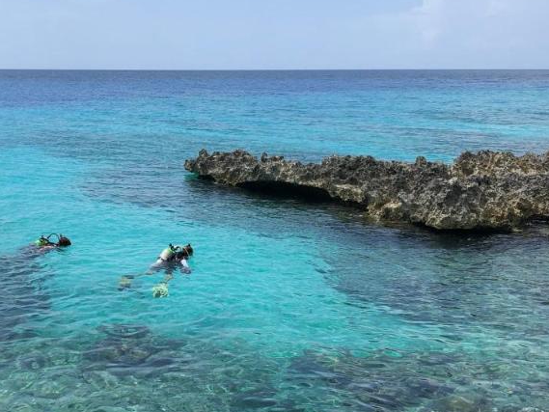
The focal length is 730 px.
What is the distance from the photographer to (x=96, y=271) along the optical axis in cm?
1614

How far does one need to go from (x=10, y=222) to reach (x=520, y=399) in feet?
51.2

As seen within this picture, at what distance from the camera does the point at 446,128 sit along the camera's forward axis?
5752 cm

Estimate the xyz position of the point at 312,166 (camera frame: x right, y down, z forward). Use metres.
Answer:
(1.29, -1.43, 26.48)

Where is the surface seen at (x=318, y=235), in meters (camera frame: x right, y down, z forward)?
(1.20, 0.84, 20.85)

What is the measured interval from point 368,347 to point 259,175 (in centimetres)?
1514

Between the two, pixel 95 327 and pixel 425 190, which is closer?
pixel 95 327

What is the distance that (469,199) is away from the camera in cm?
2128

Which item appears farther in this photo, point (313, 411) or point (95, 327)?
point (95, 327)

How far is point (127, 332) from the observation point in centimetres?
1245

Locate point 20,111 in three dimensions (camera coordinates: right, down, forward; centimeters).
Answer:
(-2625, -979, 7232)

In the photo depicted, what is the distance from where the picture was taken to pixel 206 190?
27.3 meters

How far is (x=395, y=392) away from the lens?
1067cm

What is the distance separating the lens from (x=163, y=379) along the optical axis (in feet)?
34.7

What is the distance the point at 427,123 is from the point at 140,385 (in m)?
54.7

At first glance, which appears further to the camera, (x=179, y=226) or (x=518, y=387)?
(x=179, y=226)

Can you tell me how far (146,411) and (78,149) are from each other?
110 feet

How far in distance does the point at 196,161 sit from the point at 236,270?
13.8 metres

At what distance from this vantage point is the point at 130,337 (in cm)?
1222

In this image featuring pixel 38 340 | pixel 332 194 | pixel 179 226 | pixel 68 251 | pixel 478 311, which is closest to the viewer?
pixel 38 340

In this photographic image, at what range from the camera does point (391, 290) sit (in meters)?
15.8

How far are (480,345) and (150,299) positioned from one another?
239 inches

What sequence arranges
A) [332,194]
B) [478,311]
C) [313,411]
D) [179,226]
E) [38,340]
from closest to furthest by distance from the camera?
1. [313,411]
2. [38,340]
3. [478,311]
4. [179,226]
5. [332,194]
